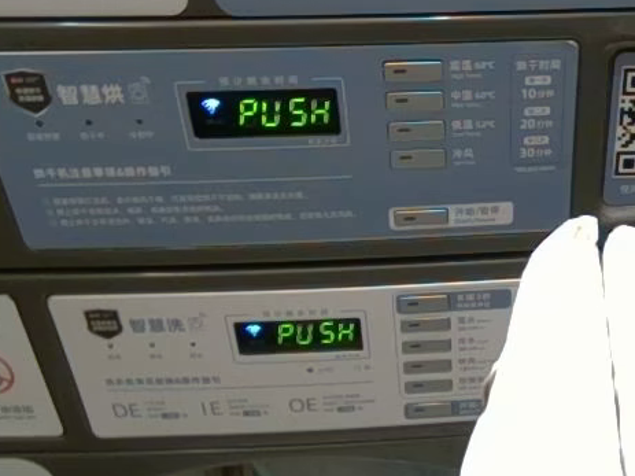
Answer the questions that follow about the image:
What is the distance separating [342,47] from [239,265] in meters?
0.136

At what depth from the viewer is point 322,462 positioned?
0.581m

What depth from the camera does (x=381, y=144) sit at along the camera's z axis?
451 mm

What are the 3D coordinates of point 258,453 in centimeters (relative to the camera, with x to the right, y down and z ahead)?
(-3.5, 13.3, 57.1)

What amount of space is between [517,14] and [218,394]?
0.279 meters

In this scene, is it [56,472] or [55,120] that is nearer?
[55,120]

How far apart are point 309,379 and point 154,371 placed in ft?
0.287

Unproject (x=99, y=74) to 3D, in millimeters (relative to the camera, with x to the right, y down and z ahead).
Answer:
(-95, -73, 449)

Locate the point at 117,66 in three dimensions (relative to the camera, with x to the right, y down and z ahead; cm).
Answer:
(-8.7, -7.6, 44.7)

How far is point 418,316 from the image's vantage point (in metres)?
0.506

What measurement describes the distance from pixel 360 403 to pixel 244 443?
0.255ft

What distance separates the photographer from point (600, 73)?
0.427 meters

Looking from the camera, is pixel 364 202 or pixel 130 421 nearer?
pixel 364 202

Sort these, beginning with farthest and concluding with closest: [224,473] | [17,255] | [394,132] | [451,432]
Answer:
[224,473] → [451,432] → [17,255] → [394,132]

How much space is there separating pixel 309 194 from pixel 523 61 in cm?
12.6

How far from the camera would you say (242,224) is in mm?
482

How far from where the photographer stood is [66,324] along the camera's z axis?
535 mm

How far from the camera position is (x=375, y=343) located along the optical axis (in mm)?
518

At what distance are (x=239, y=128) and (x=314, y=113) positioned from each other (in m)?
0.037

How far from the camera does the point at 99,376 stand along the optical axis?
55.3 centimetres

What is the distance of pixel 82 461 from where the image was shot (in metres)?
0.596

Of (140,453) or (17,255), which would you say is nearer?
(17,255)

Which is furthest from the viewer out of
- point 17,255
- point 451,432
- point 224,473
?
point 224,473
